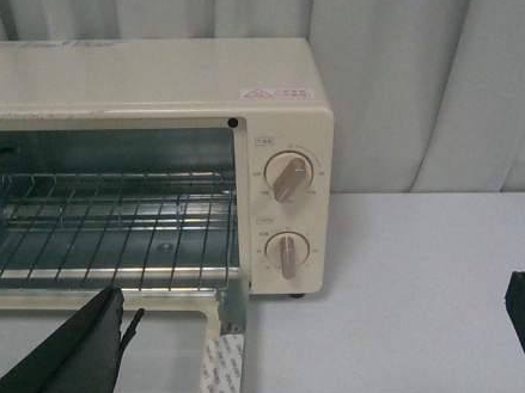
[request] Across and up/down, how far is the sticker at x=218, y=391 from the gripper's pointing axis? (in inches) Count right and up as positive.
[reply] [-1.4, -8.9]
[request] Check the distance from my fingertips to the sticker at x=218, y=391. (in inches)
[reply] 10.5
